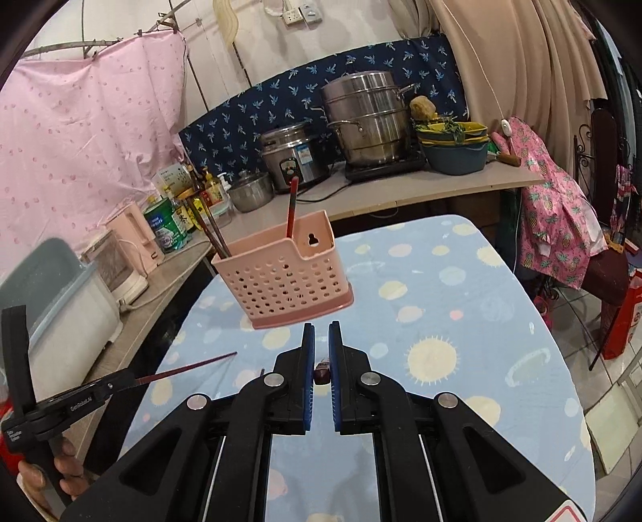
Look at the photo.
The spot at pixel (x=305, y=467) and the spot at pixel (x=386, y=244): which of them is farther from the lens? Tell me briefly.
That would be the spot at pixel (x=386, y=244).
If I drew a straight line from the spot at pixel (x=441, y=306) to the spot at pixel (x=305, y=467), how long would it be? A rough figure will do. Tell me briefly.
Just about 0.27 m.
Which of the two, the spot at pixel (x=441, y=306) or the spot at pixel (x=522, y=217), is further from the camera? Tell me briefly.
The spot at pixel (x=522, y=217) is more distant.
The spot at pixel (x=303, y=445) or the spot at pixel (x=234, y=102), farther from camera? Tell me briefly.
The spot at pixel (x=234, y=102) sits farther back.
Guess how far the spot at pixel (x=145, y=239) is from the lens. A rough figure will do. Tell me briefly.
0.67 m from the camera.
